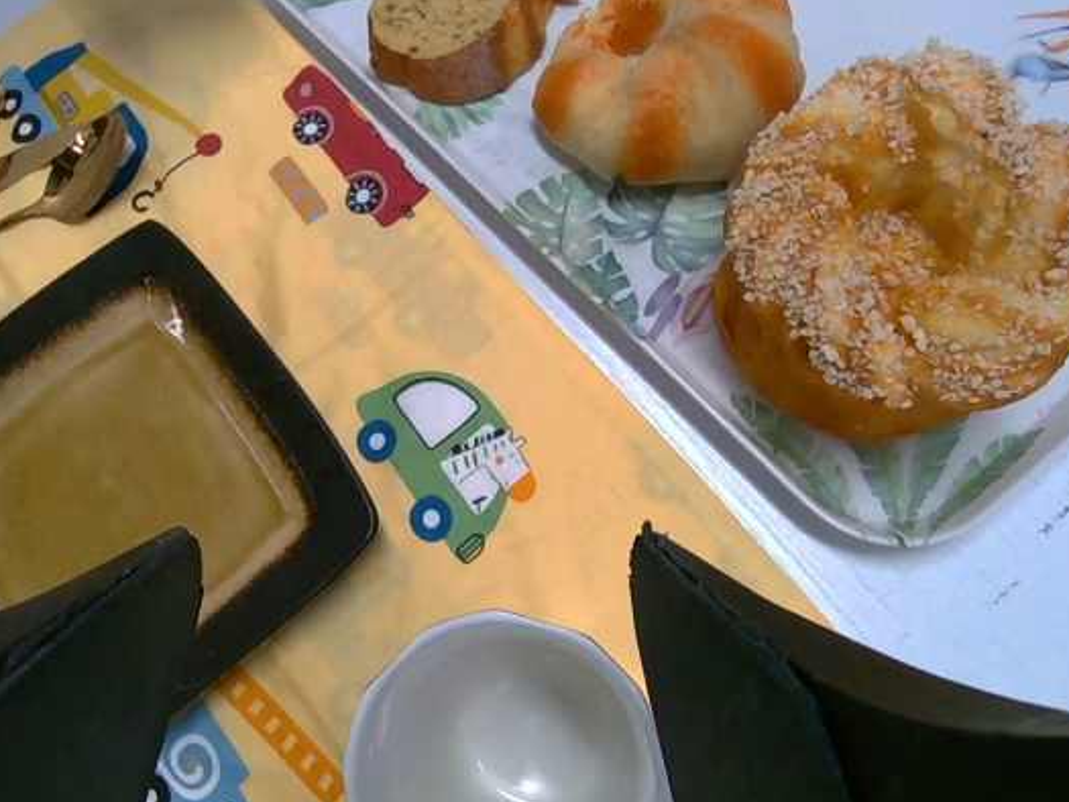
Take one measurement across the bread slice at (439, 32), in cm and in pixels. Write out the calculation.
Physical span ≈ 8.2 cm
Edge pixels: (369, 32), (544, 32)
Span in the image = 544 - 369 = 175 px
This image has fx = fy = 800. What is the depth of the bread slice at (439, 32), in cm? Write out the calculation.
Depth = focal length × physical span / span in the image = 800 × 8.2 / 175 = 37.5 cm
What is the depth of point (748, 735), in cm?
9.3
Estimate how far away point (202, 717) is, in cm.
32.7
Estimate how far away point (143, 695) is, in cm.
12.0
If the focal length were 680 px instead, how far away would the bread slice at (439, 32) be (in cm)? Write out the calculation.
Depth = focal length × physical span / span in the image = 680 × 8.2 / 175 = 31.9 cm
